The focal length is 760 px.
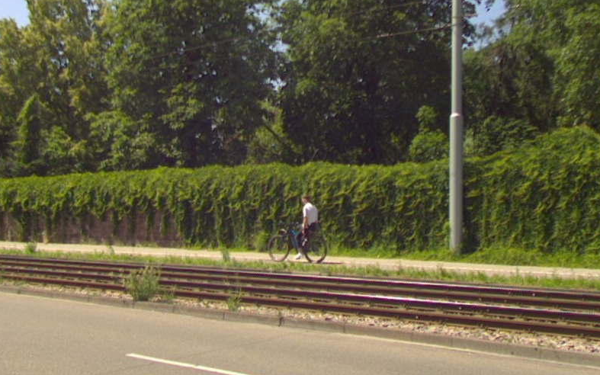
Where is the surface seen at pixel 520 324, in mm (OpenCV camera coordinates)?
(2851, 1748, 10394)

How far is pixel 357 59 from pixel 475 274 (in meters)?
15.5

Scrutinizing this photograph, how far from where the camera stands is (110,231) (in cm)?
3036

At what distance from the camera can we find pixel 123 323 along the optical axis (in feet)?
34.7

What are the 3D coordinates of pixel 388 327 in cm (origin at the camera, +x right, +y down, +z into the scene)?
(112, 176, 1005)

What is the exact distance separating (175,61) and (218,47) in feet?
7.88

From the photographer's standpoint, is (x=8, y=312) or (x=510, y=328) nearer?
(x=510, y=328)

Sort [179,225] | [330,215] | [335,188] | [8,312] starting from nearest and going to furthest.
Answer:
1. [8,312]
2. [330,215]
3. [335,188]
4. [179,225]

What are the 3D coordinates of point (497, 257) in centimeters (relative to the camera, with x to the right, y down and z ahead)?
(511, 179, 2077)

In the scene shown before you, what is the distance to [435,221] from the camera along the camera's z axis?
2245cm

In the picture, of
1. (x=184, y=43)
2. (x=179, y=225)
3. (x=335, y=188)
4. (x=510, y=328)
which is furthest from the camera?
(x=184, y=43)

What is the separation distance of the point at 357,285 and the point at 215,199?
11.0 metres

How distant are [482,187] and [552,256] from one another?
101 inches

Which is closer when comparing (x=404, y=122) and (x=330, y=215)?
(x=330, y=215)

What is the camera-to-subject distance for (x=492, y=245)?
21.4 metres

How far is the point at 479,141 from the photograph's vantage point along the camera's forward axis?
42109mm

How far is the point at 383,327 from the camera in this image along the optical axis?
10.1 metres

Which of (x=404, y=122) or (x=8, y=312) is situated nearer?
(x=8, y=312)

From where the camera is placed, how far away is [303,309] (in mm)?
12227

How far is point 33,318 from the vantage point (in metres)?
10.7

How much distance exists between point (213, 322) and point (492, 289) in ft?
23.1

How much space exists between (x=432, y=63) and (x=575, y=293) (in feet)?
60.9

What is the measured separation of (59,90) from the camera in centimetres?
4780
